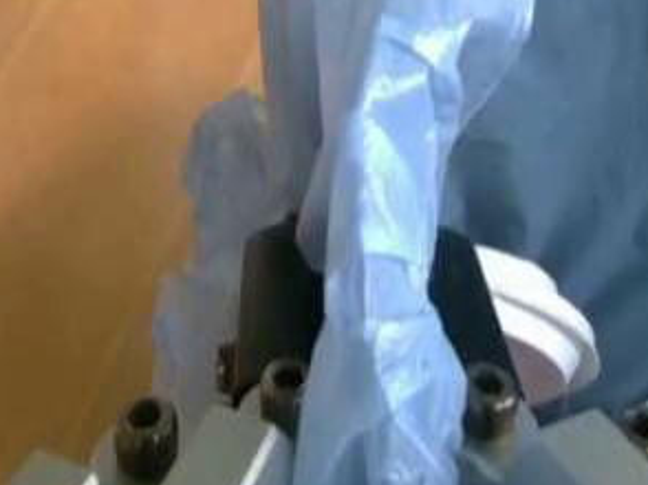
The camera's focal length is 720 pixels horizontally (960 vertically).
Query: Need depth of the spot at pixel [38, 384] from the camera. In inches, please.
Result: 16.2 inches
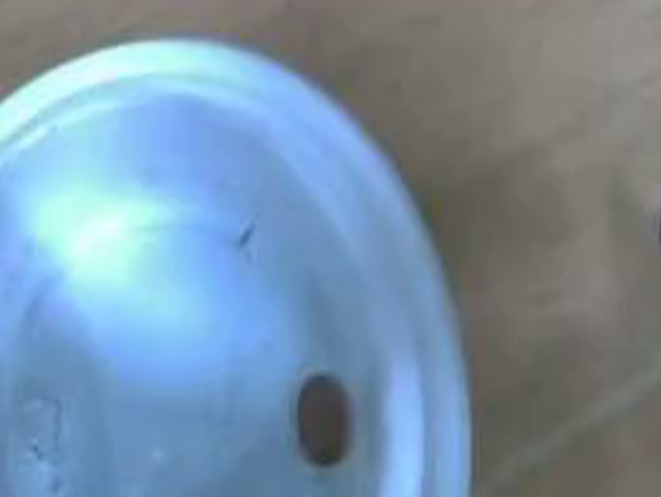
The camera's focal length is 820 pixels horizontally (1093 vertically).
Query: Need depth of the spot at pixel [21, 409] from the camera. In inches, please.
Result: 5.1 inches
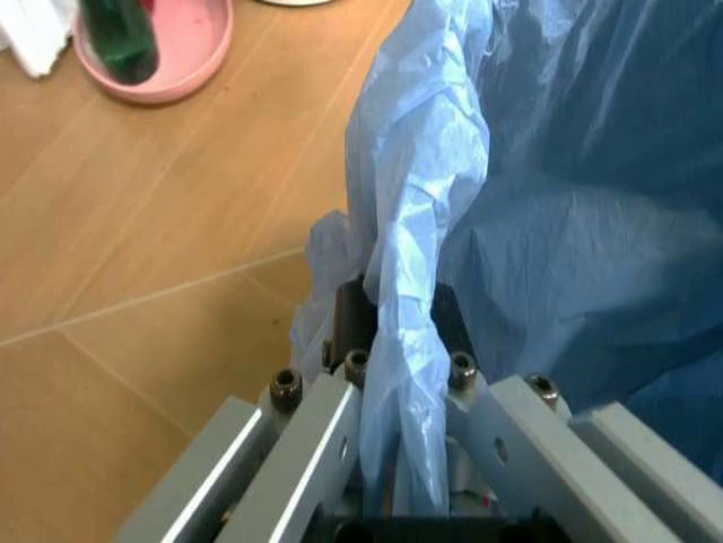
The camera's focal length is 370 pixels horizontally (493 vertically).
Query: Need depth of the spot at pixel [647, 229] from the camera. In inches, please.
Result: 7.8 inches
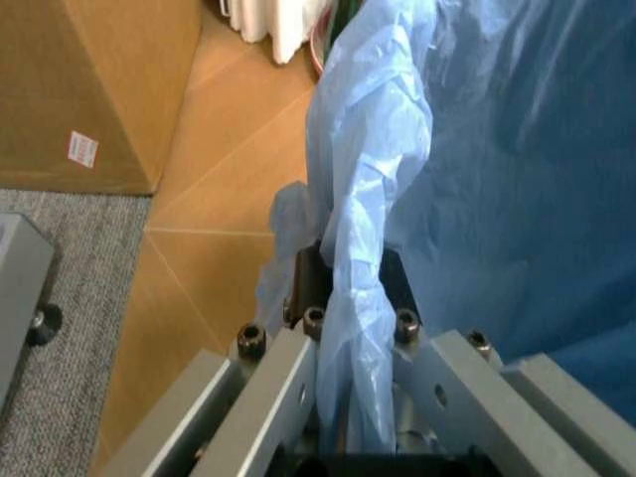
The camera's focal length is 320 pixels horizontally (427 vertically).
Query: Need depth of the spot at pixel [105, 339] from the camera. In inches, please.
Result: 15.9 inches
